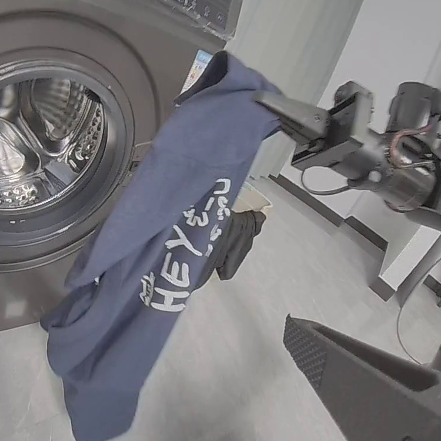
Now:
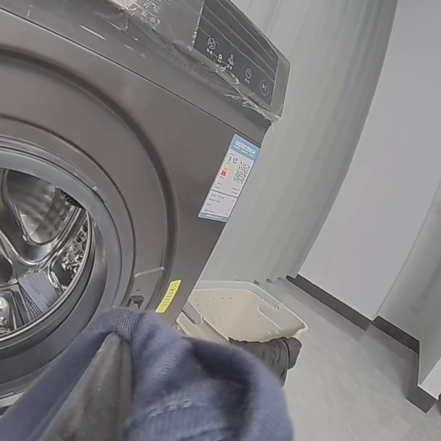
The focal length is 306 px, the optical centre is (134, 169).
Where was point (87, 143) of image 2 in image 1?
[104, 61]
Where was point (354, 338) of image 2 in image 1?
[327, 232]
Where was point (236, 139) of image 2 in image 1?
[199, 53]
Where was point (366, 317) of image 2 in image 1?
[339, 215]
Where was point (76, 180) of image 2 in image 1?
[98, 83]
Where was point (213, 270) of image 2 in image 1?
hidden
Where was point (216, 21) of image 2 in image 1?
out of view
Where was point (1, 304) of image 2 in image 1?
[32, 188]
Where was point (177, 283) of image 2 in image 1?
hidden
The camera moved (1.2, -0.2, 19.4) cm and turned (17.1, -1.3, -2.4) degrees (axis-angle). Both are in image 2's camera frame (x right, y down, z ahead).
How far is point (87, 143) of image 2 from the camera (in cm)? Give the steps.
Same point in image 1: (104, 61)
Lens distortion: small
With the camera's turn undone = (104, 61) rotated by (-17.1, 1.3, 2.4) degrees = (115, 156)
Parallax in x = 115 − 87 = 28 px
Pixels from centre = 115 − 134 = -19 px
Depth = (focal length × move right − pixels from centre × move ahead) / parallax = (306 × 1.2 − (-19) × 19.4) / 28 = (367.2 − (-368.6)) / 28 = 735.8 / 28 = 26.3 cm
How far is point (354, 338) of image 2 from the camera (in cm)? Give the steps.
Same point in image 1: (327, 232)
Lens distortion: too large to triangulate
Depth by eye ≈ 157.8 cm
